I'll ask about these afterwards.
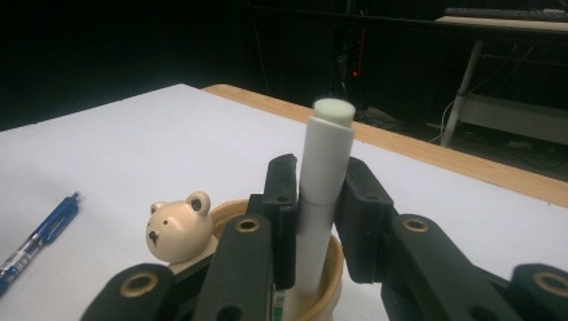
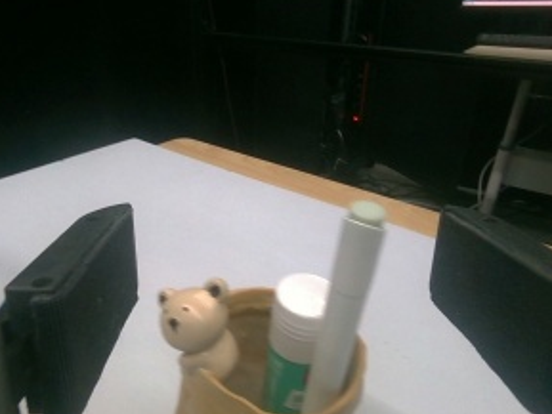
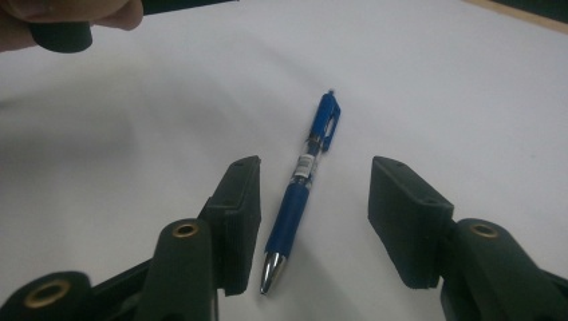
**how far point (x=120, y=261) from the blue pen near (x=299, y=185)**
Approximately 89 mm

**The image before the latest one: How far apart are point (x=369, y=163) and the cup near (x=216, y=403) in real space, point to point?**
Approximately 2126 mm

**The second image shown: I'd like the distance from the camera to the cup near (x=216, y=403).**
Approximately 157 mm

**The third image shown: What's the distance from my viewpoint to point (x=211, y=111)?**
Approximately 201 mm

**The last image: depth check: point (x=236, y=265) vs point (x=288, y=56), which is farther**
Point (x=288, y=56)

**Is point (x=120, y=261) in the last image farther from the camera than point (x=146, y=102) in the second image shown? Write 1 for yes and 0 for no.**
0

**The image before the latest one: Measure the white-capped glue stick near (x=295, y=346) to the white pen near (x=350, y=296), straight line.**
Approximately 42 mm

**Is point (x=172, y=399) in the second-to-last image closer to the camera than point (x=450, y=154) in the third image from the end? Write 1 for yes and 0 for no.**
1

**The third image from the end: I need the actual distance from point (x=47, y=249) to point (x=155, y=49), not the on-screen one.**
Approximately 1037 mm

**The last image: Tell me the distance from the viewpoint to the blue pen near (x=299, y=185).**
Approximately 147 mm

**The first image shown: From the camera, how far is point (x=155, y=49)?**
Approximately 1091 mm

